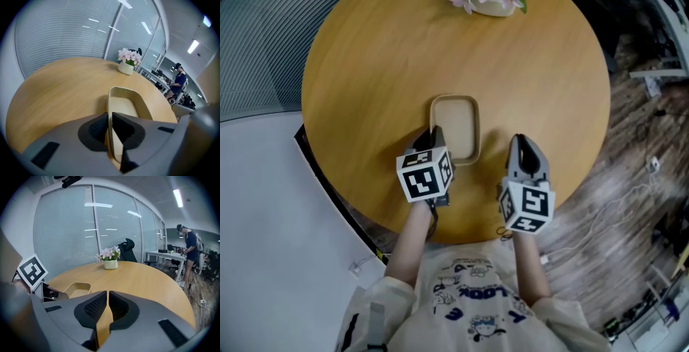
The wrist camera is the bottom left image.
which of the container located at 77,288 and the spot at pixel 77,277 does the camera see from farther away the spot at pixel 77,277
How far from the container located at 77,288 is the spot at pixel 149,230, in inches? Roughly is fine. roughly 79 inches
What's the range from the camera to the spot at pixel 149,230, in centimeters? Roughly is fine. roughly 117 centimeters
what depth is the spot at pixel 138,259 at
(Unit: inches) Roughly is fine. roughly 48 inches
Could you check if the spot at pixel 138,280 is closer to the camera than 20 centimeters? nope
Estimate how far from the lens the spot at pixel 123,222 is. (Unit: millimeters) roughly 820 millimeters
